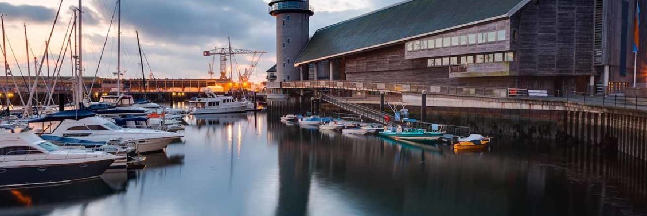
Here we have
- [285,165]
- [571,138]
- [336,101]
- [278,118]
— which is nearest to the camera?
[285,165]

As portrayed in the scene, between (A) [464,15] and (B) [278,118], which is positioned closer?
(A) [464,15]

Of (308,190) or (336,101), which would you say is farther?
(336,101)

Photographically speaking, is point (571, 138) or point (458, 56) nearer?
point (571, 138)

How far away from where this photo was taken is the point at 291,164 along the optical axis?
31.7 m

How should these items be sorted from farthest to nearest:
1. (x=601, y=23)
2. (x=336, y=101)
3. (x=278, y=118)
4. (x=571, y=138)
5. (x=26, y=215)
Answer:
(x=278, y=118)
(x=336, y=101)
(x=601, y=23)
(x=571, y=138)
(x=26, y=215)

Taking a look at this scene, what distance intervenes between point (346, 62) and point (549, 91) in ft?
101

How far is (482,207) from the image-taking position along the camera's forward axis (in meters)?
20.5

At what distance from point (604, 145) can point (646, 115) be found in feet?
25.9

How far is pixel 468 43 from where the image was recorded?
46715 millimetres

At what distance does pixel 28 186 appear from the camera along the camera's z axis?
22.5m

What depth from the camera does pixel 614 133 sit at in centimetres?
3334

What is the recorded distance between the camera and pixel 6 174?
72.2ft

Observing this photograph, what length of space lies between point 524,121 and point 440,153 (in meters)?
11.1

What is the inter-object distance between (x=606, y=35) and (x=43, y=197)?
4560cm

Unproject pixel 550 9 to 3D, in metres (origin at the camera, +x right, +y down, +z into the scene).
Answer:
(21.12, -9.15, 44.71)

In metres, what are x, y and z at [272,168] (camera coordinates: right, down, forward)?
(-3.15, 3.76, 30.00)

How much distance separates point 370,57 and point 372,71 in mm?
1940

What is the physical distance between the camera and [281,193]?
76.5 ft

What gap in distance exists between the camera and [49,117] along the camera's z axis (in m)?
31.4

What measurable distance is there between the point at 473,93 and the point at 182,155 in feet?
85.8

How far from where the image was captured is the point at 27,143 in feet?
73.0

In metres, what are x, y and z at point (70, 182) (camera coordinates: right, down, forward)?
(-12.20, 3.59, 23.42)
